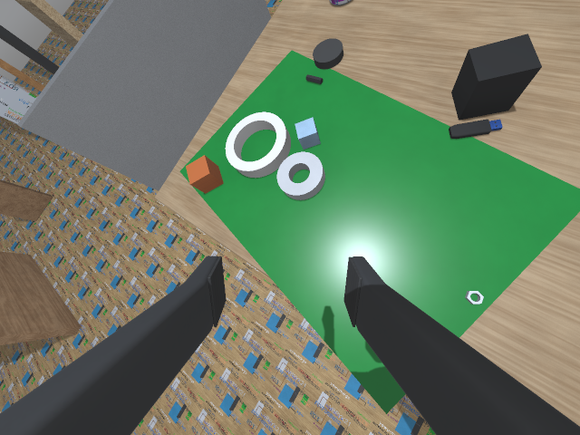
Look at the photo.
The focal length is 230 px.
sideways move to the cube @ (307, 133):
32 millimetres to the right
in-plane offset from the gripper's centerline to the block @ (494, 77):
219 millimetres to the right and 110 millimetres up
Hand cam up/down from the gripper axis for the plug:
up
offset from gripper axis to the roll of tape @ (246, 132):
69 millimetres to the left and 55 millimetres up
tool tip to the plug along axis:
225 millimetres
